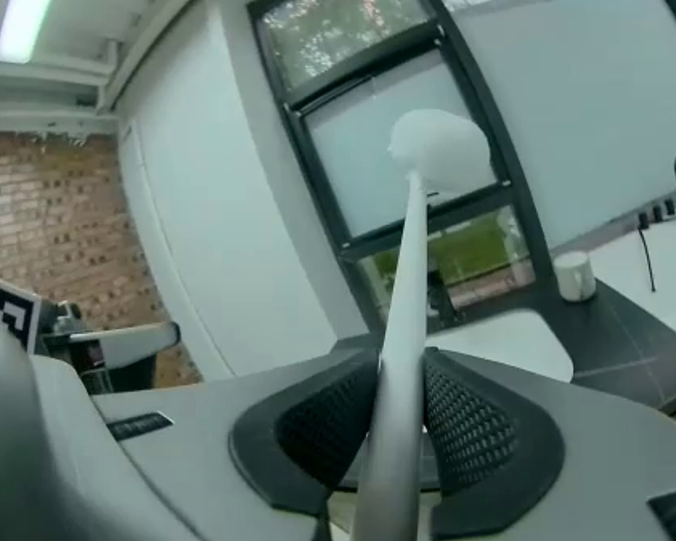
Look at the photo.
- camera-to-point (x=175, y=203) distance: 155 cm
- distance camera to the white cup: 42 cm
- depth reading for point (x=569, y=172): 86 cm
